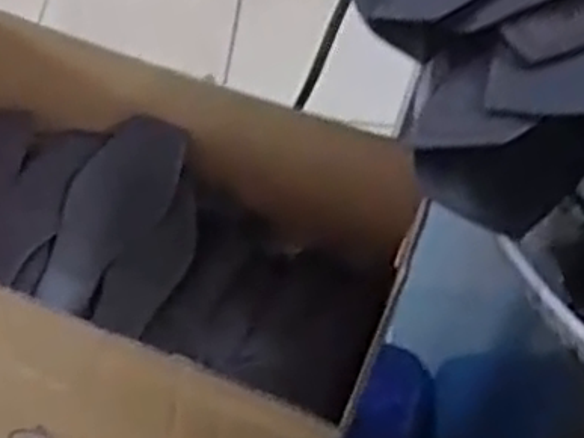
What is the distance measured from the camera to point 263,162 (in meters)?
0.82

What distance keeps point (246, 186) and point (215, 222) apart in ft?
0.14

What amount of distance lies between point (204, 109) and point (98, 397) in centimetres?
27.7

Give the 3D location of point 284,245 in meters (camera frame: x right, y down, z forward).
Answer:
(-0.009, 0.024, 0.837)

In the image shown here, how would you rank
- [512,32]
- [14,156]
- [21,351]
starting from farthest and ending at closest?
[14,156], [21,351], [512,32]

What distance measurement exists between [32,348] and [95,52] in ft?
0.97

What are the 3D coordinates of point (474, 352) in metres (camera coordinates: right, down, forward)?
(0.203, 0.156, 1.136)

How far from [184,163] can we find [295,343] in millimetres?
179

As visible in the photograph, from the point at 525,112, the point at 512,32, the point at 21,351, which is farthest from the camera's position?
the point at 21,351

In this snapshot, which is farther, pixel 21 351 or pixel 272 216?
pixel 272 216

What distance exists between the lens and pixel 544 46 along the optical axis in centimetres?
46.6

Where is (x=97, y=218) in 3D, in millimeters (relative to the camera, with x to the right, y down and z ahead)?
(-168, -1, 796)

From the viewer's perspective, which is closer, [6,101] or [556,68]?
[556,68]

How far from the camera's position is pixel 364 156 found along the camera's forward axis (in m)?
0.83

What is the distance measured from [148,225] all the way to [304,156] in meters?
0.14

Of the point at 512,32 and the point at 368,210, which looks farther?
the point at 368,210

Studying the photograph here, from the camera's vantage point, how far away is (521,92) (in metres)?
0.45

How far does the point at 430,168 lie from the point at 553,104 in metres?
0.06

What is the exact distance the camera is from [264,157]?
0.82m

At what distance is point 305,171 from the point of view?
830 mm

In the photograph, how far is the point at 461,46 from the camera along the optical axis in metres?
0.50

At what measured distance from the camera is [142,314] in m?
0.80

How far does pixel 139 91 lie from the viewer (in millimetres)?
828
